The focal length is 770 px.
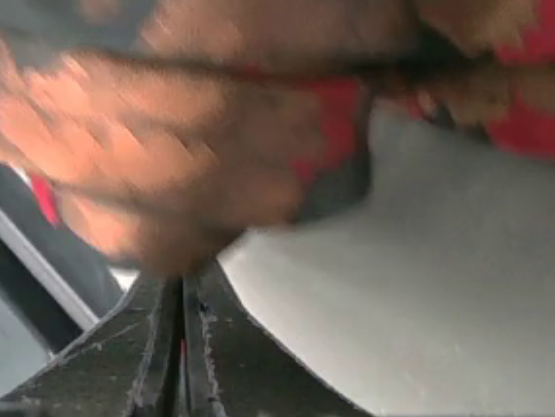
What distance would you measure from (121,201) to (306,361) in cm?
7.5

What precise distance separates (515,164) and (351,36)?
0.046 meters

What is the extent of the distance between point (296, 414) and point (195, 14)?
1.62 inches

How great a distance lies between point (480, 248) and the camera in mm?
128

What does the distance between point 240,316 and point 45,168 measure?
0.110ft

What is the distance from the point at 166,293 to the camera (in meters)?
0.116

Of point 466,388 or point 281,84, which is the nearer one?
point 281,84

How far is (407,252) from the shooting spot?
13.6cm

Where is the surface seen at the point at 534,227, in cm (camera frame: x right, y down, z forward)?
(3.9, 0.3, 12.2)

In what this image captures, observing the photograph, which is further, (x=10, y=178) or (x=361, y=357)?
(x=10, y=178)

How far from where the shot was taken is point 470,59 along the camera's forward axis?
0.111m

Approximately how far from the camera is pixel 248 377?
0.283ft

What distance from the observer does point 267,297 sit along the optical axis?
158 mm

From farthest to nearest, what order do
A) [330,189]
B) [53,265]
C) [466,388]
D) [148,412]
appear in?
[53,265], [466,388], [330,189], [148,412]

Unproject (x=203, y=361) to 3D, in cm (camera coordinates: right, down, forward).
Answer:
(-0.9, 1.8, 9.1)

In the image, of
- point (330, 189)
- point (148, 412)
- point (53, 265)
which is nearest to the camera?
point (148, 412)

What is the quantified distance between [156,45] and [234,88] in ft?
0.034

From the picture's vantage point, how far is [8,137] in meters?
0.098

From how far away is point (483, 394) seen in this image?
0.447 ft

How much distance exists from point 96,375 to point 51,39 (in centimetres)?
3.9

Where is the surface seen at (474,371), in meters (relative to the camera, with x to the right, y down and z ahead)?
(0.033, 0.028, 0.136)

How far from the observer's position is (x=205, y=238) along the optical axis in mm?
100
